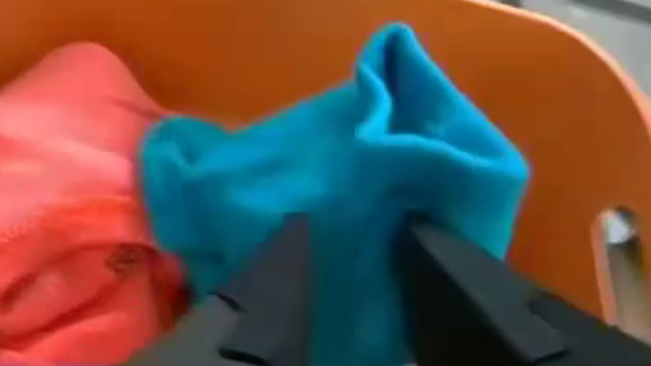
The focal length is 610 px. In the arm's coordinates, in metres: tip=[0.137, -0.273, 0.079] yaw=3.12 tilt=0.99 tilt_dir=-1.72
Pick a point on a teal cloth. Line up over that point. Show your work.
Teal cloth: pixel (342, 214)
Going straight down, the gripper lands at: (364, 234)
Gap right in the image: about -0.006 m
Gap up in the image: about 0.000 m
Image right, in the arm's axes = (cos(yaw), sin(yaw)) = (cos(3.12), sin(3.12)) = (-1.000, 0.022)
Image up, in the arm's axes = (-sin(yaw), cos(yaw)) = (-0.022, -1.000)
Move = gap right * image right + gap up * image up = -0.006 * (-1.000, 0.022) + 0.000 * (-0.022, -1.000) = (0.006, 0.000) m
Target = tip + move = (0.137, -0.273) + (0.006, 0.000) = (0.143, -0.273) m
Distance to move = sqrt(0.006^2 + 0.000^2) = 0.006 m
Lined up before the move (within 0.02 m)? 0.006 < 0.02, so yes
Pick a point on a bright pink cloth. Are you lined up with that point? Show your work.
Bright pink cloth: pixel (29, 233)
Going straight down, the gripper lands at: (364, 234)
Gap right in the image: about -0.068 m
Gap up in the image: about 0.015 m
Image right, in the arm's axes = (cos(yaw), sin(yaw)) = (cos(3.12), sin(3.12)) = (-1.000, 0.022)
Image up, in the arm's axes = (-sin(yaw), cos(yaw)) = (-0.022, -1.000)
Move = gap right * image right + gap up * image up = -0.068 * (-1.000, 0.022) + 0.015 * (-0.022, -1.000) = (0.068, -0.016) m
Target = tip + move = (0.137, -0.273) + (0.068, -0.016) = (0.205, -0.289) m
Distance to move = sqrt(0.068^2 + (-0.016)^2) = 0.070 m
Lined up (within 0.02 m)? 0.070 >= 0.02, so no
